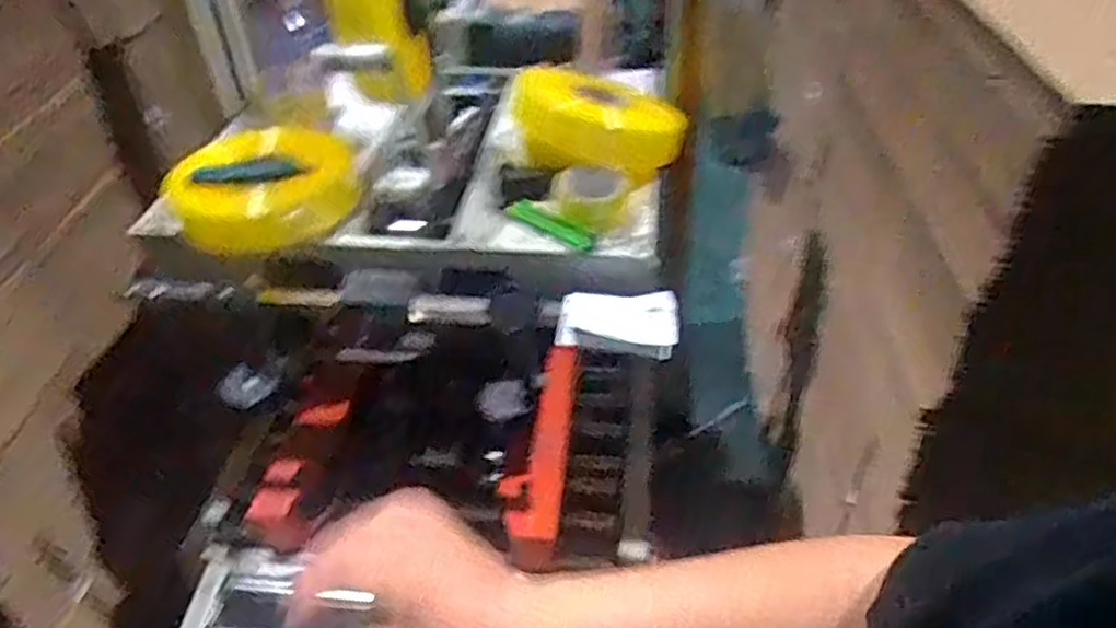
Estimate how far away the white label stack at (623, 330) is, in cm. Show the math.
Edge pixels: (560, 310), (679, 328)
Actual span: about 14.7 cm
Apparent span = sqrt((679 - 560)^2 + (328 - 310)^2) = 120 px
Focal length: about 780 px
Depth = focal length * actual span / apparent span = 780 * 14.7 / 120 = 95.5 cm
